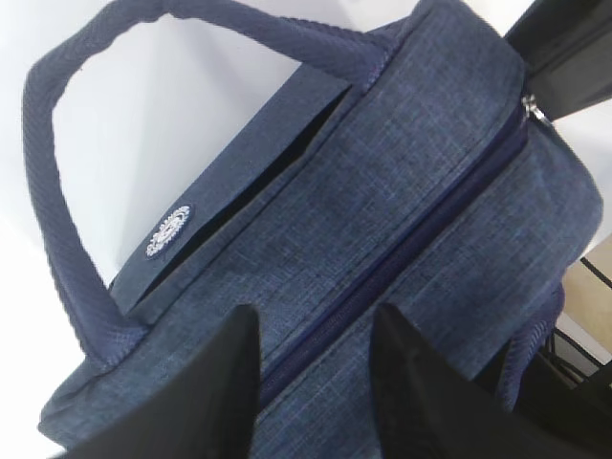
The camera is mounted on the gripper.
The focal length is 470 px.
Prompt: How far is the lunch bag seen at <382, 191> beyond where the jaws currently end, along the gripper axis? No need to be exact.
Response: Around 2 inches forward.

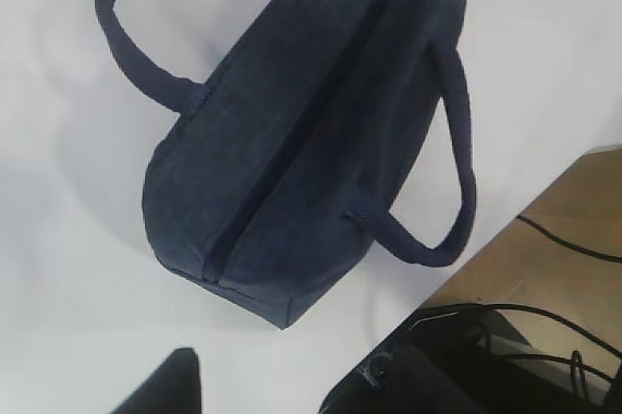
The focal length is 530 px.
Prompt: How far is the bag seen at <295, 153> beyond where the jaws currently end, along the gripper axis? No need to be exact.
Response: Around 7 inches forward.

